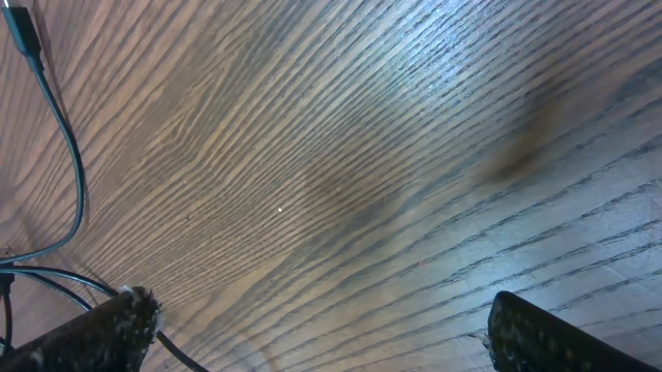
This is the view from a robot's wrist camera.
What is the distance between the camera and the spot at [29, 140]? Reply in plain English.
Answer: The spot at [29, 140] lies at roughly 24.6 cm from the camera.
How far does the spot at [253, 181] sit from the spot at [250, 310]? Reply in plain English.
Answer: distance from the spot at [250, 310] to the spot at [253, 181] is roughly 9.0 cm
Depth to the spot at [295, 271], please. Reply in plain English.
Answer: The distance between the lens and the spot at [295, 271] is 18.3 cm.
Looking at this photo, what's the depth of the spot at [581, 236]? Reply in plain English.
Answer: From the viewpoint of this photo, the spot at [581, 236] is 11.9 cm away.
